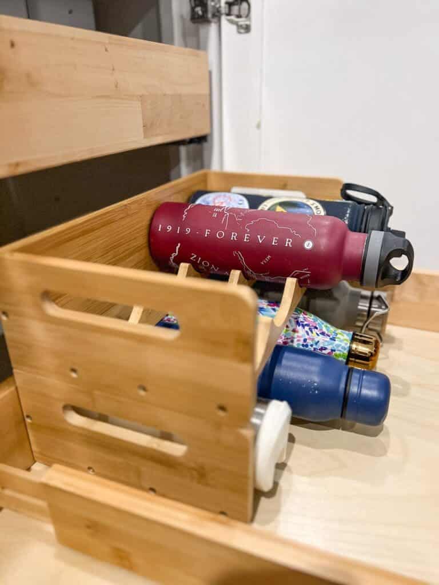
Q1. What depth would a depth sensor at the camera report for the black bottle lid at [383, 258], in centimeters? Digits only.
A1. 58.8

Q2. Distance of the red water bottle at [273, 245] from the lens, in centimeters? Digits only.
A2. 61.0

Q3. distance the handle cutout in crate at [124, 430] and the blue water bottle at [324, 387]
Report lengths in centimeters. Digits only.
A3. 16.8

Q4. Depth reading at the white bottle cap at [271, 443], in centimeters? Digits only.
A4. 48.5

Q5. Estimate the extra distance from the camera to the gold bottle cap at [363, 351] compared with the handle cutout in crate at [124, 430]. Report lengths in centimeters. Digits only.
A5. 10.1

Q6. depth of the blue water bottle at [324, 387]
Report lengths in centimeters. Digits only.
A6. 55.2

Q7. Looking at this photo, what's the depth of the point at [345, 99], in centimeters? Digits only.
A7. 83.1

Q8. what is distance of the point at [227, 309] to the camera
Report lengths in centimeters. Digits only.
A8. 43.3

